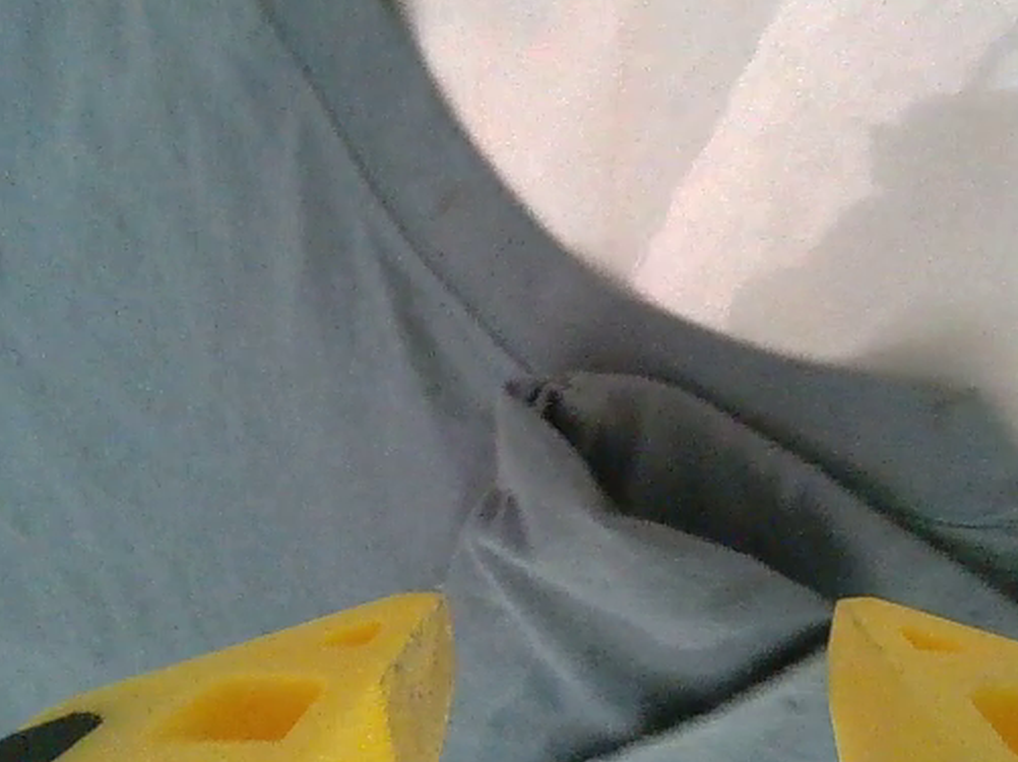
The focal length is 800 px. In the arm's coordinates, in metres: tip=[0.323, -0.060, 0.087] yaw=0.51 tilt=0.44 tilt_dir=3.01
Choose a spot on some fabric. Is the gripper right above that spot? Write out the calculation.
Fabric: at (283, 328)
Where the gripper would land: (763, 454)
Offset right in the picture ≈ -0.123 m
Offset up in the picture ≈ 0.016 m
Picture right, in the arm's axes = (cos(yaw), sin(yaw)) = (cos(0.51), sin(0.51)) = (0.873, 0.488)
Picture up, in the arm's axes = (-sin(yaw), cos(yaw)) = (-0.488, 0.873)
Move = offset right × picture right + offset up × picture up = -0.123 × (0.873, 0.488) + 0.016 × (-0.488, 0.873) = (-0.115, -0.046) m
Target = tip + move = (0.323, -0.060) + (-0.115, -0.046) = (0.208, -0.106) m
Length of the move = √((-0.115)² + (-0.046)²) = 0.124 m
Lined up (within 0.02 m)? 0.124 ≥ 0.02, so no
